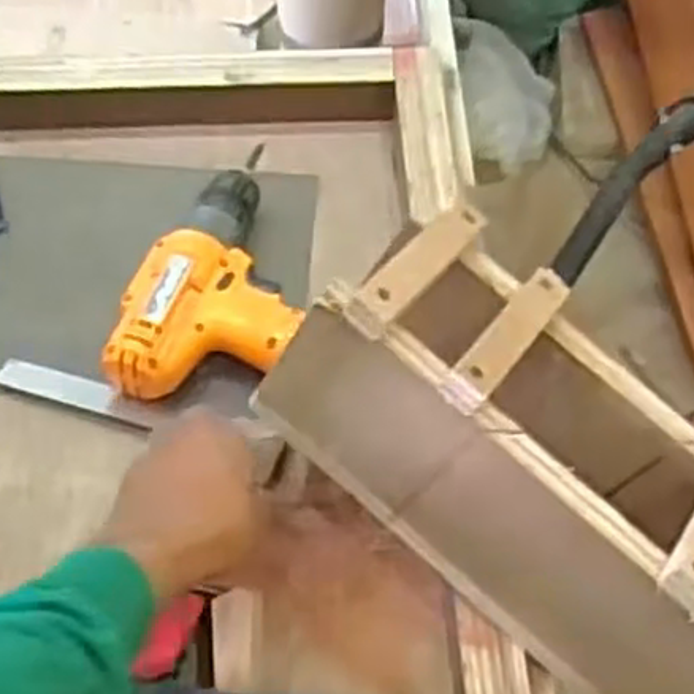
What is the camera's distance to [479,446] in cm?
53.3

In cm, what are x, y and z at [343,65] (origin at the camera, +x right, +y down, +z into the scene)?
(-0.3, -21.1, 83.4)

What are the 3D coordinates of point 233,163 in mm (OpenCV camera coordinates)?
(-85, -137, 829)

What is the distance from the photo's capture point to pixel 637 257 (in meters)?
1.19

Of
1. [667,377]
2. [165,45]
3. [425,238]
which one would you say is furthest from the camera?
[165,45]

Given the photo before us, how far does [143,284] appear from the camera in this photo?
722 millimetres

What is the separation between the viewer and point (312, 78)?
830 millimetres

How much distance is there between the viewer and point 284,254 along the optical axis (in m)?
0.80

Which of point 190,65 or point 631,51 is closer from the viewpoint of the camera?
point 190,65

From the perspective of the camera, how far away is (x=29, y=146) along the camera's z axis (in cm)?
83.5

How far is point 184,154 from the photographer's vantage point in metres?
0.83

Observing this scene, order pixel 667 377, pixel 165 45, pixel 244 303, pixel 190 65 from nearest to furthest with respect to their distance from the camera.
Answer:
1. pixel 244 303
2. pixel 190 65
3. pixel 667 377
4. pixel 165 45

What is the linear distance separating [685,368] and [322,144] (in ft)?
1.62

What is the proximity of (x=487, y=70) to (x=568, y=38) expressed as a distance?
0.688 feet

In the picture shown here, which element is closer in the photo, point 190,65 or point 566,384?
point 566,384

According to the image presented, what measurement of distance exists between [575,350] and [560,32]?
877 mm

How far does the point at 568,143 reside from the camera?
1285 mm

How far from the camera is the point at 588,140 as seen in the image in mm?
1273

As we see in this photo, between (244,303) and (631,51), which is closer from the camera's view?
(244,303)

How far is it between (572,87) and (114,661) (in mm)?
1039

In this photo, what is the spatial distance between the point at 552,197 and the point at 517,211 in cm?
6.8

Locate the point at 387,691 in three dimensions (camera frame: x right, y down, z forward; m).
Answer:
(0.024, 0.205, 0.642)

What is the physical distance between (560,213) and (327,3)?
348 millimetres
